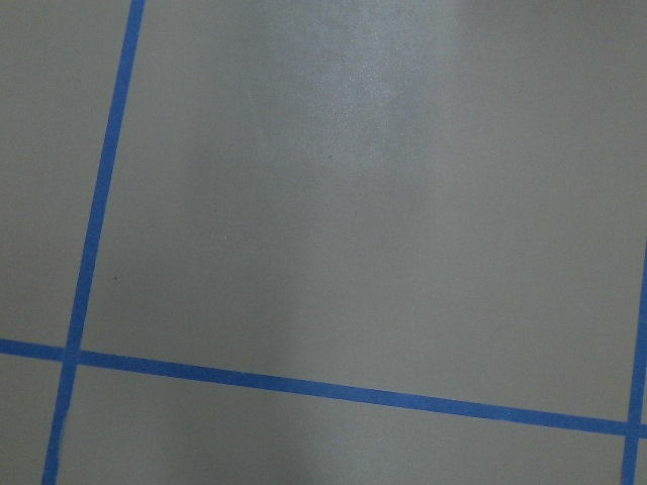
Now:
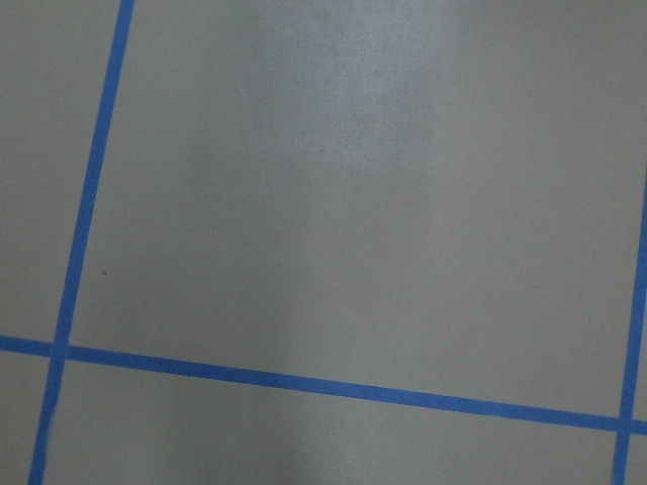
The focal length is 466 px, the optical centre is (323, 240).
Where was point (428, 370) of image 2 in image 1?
[436, 374]
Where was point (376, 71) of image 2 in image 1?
[383, 77]
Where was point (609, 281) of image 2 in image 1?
[616, 285]
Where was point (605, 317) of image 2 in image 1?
[613, 321]
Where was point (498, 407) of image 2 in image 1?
[507, 411]
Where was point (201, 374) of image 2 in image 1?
[211, 378]
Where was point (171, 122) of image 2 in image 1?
[180, 129]
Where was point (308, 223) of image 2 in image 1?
[317, 229]
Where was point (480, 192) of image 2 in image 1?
[488, 197]
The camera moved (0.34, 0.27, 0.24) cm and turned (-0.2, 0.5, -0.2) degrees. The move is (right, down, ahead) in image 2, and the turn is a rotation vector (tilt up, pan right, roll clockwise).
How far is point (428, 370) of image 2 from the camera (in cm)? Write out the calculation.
Match in image 1: (436, 374)
Lens distortion: small
With the camera's turn undone = (436, 374) rotated by (0.2, -0.5, 0.2) degrees = (431, 372)
Disparity in x = 431 - 428 = 3 px, too small to triangulate
Depth ~ 33.5 cm
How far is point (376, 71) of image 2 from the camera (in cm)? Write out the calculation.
Match in image 1: (383, 77)
Lens distortion: small
With the camera's turn undone = (383, 77) rotated by (0.2, -0.5, 0.2) degrees = (380, 76)
Disparity in y = 76 - 71 = 5 px, too small to triangulate
Depth ~ 34.5 cm
